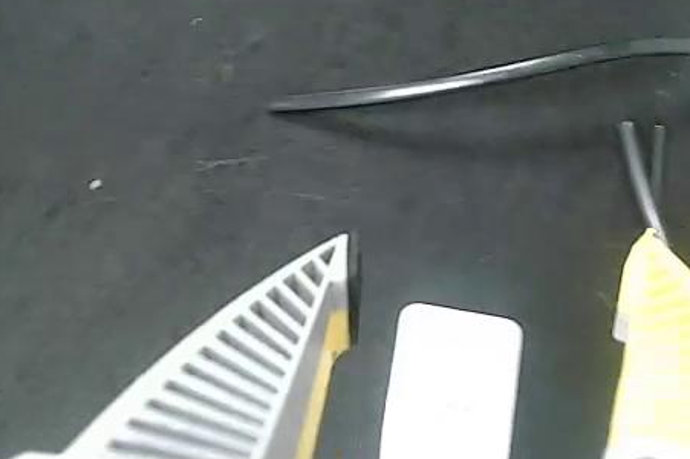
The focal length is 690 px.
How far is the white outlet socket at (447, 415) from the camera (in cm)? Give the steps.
Actual size ~ 3.0 cm
Opposite edges: (385, 408), (512, 423)
Apparent size = sqrt((512 - 385)**2 + (423 - 408)**2) = 128 px
Depth = focal length * actual size / apparent size = 690 * 3.0 / 128 = 16.2 cm
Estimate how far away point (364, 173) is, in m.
0.20
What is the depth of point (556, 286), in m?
0.19
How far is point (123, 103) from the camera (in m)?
0.21
